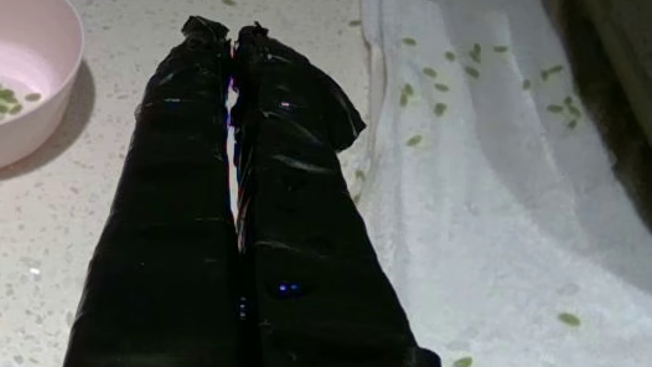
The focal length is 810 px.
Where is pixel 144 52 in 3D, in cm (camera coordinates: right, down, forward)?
(-10.3, -7.4, 44.8)

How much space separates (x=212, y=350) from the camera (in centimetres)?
8.2

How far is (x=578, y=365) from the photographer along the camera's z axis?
0.370 metres

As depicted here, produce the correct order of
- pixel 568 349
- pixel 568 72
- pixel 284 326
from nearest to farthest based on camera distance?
pixel 284 326
pixel 568 349
pixel 568 72

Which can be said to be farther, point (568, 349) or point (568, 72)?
point (568, 72)

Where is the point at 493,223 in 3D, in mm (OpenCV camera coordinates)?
(76, 18, 410)

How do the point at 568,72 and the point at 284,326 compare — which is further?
the point at 568,72

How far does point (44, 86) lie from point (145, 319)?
0.358 meters

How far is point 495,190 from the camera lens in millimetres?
424

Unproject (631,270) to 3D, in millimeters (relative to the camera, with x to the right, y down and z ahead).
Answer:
(135, 39, 409)

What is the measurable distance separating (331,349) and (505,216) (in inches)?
13.39

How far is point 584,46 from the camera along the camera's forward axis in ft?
1.654

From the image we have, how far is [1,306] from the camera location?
0.333 m

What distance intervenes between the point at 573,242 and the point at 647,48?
0.095 m

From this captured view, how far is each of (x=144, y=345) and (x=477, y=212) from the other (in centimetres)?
34.4

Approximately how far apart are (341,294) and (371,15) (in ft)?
1.401

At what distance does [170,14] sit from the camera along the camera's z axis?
0.473 m

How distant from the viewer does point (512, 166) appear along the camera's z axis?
0.436m

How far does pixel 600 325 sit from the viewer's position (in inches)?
15.18

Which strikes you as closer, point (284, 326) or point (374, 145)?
point (284, 326)

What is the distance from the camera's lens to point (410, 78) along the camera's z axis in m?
0.463

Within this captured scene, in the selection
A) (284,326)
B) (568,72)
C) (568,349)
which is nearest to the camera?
(284,326)

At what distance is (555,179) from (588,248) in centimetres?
4.0
